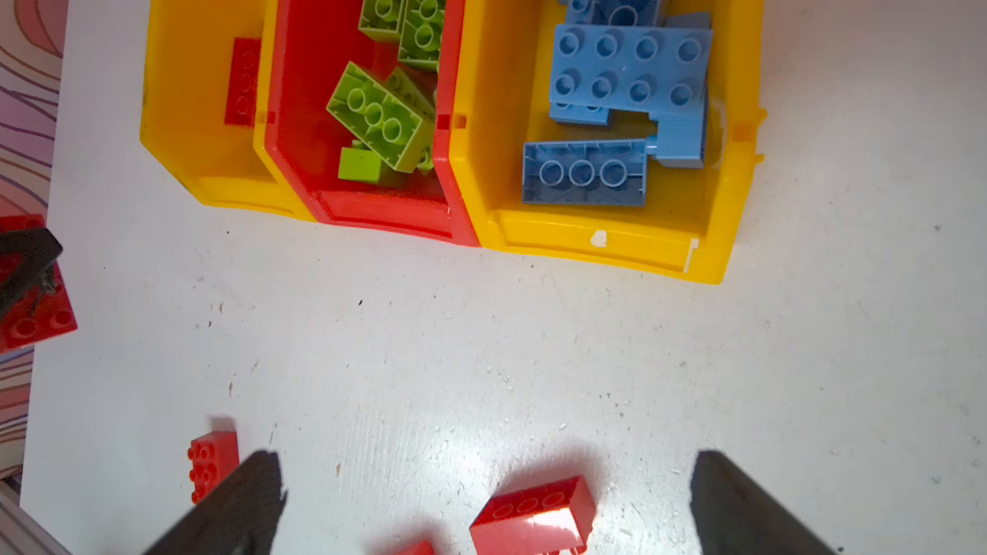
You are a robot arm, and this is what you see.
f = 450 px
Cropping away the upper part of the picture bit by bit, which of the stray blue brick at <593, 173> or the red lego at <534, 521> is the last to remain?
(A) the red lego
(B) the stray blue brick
(A)
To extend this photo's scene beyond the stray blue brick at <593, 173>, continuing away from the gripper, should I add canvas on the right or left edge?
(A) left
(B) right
(B)
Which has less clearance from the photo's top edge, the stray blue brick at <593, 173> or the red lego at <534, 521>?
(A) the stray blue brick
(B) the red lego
(A)
